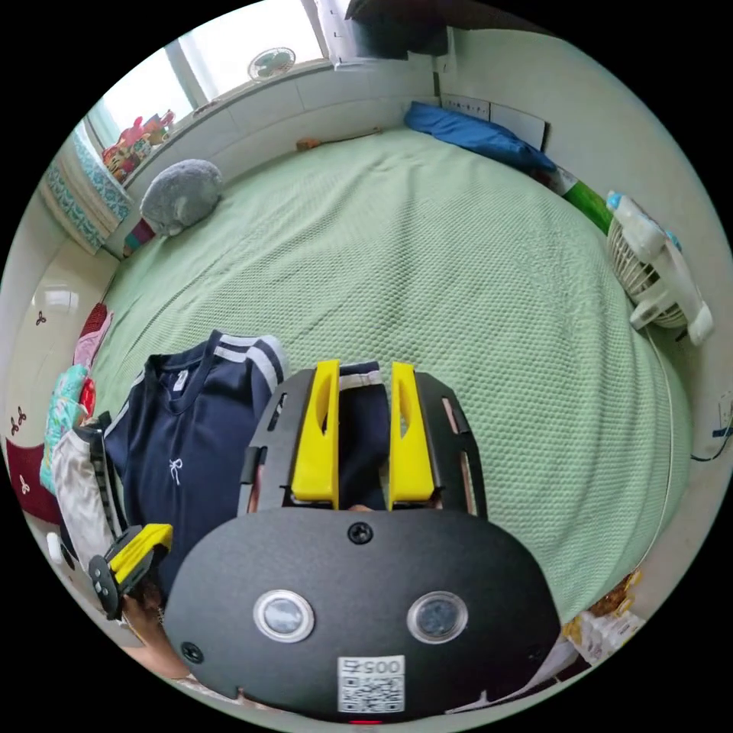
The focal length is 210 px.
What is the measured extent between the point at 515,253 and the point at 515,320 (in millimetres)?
118

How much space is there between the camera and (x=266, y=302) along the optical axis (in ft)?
0.88

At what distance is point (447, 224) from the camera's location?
0.27m

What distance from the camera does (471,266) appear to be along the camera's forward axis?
23.7 centimetres

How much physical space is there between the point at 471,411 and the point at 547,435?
0.08 meters

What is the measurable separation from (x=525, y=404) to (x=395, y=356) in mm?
137

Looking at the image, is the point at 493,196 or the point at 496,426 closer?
the point at 496,426

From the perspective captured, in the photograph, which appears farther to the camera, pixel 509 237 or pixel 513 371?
pixel 509 237

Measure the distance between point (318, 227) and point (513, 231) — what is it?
32.3 centimetres

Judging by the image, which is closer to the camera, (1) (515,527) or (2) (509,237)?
(1) (515,527)

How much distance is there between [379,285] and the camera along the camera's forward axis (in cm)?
23.9

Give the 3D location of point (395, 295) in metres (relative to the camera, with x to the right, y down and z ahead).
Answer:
(0.030, -0.084, 0.233)

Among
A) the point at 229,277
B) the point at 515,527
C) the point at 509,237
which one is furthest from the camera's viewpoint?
the point at 229,277

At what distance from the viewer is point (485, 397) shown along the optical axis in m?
0.18

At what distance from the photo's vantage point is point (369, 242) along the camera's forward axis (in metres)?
0.27

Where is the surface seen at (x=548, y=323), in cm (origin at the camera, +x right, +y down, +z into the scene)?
(20.6, -5.2, 18.9)

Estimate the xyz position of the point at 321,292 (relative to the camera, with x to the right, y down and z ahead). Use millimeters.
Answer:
(-60, -97, 257)

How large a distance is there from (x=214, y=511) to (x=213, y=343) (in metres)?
0.21

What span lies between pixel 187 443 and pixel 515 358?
41.5 centimetres

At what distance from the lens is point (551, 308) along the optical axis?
193 mm

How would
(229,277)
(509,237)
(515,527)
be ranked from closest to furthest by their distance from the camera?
(515,527) → (509,237) → (229,277)

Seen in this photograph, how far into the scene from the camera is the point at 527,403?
170 millimetres

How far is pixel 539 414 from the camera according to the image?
16.3 cm
